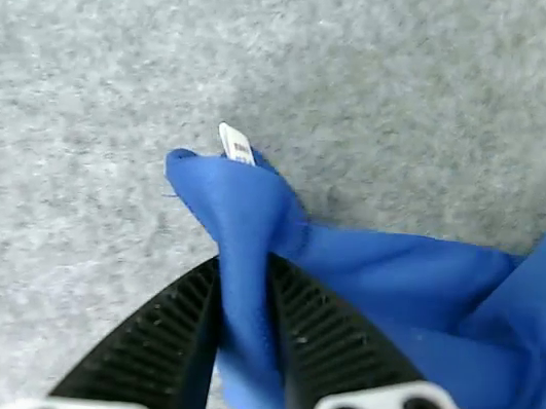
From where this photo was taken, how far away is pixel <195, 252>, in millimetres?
184 mm from the camera.
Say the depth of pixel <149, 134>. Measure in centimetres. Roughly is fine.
Roughly 18 cm from the viewpoint.
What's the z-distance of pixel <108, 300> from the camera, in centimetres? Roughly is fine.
I'd estimate 19 cm.
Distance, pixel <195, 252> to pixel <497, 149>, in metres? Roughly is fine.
About 0.12 m.
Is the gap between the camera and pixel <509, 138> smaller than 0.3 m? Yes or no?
Yes
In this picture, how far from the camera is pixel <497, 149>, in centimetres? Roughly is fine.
18 cm from the camera.
